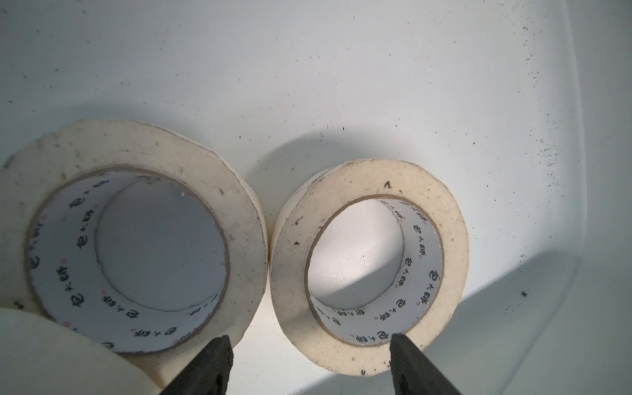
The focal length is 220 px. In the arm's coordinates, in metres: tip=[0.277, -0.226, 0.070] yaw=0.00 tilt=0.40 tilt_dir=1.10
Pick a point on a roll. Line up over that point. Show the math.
Roll: at (343, 338)
Spot straight below the gripper: (308, 312)
Gap right in the picture: about 0.020 m
Gap up in the picture: about -0.019 m
Picture right, in the arm's axes = (cos(yaw), sin(yaw)) = (cos(0.00), sin(0.00)) = (1.000, 0.000)
Picture up, in the arm's axes = (-sin(yaw), cos(yaw)) = (0.000, 1.000)
Move = gap right * picture right + gap up * picture up = 0.020 * (1.000, 0.000) + (-0.019) * (0.000, 1.000) = (0.020, -0.019) m
New position = tip + move = (0.277, -0.226) + (0.020, -0.019) = (0.297, -0.245) m
Distance to move = sqrt(0.020^2 + (-0.019)^2) = 0.028 m
Lined up to begin with (within 0.02 m)? 0.028 >= 0.02, so no
